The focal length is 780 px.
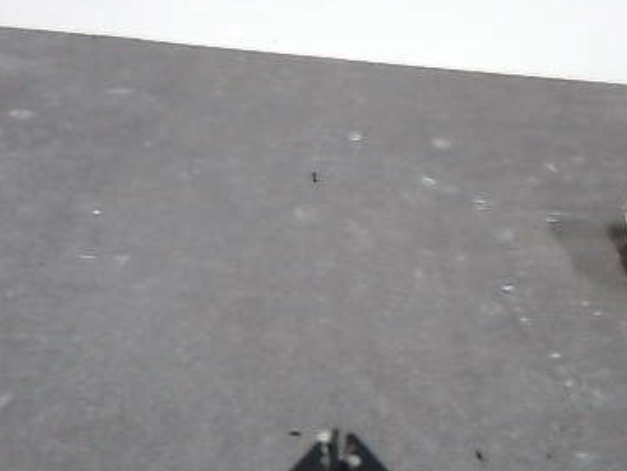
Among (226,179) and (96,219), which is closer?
(96,219)

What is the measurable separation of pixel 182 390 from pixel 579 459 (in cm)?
15.9

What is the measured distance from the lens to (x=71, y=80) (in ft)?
2.104

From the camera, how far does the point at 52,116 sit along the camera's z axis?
0.568 m

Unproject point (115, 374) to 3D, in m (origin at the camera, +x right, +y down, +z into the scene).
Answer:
(-0.082, 0.058, 0.324)

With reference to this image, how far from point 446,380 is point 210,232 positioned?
16.5cm

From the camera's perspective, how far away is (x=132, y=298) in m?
0.374

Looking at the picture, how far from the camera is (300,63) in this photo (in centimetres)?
73.4

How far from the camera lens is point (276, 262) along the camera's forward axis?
0.416 m

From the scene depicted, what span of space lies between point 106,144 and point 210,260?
0.166m

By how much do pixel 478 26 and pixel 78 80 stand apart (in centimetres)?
35.4

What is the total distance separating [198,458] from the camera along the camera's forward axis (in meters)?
0.284

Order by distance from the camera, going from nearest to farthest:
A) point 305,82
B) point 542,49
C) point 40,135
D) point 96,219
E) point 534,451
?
1. point 534,451
2. point 96,219
3. point 40,135
4. point 305,82
5. point 542,49

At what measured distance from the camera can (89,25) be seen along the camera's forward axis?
2.408 ft

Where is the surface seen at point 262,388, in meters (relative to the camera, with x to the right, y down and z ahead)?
(-0.021, 0.064, 0.323)

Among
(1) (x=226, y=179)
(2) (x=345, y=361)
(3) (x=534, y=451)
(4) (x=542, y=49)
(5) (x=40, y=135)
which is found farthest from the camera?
(4) (x=542, y=49)

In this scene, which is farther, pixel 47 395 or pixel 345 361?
pixel 345 361

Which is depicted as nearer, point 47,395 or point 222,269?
point 47,395

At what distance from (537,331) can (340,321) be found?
0.096 metres

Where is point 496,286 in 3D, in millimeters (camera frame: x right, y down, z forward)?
(96, 27, 411)

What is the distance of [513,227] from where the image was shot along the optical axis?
477 mm

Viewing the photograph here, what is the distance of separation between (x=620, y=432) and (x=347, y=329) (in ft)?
0.416

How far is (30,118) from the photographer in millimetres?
565
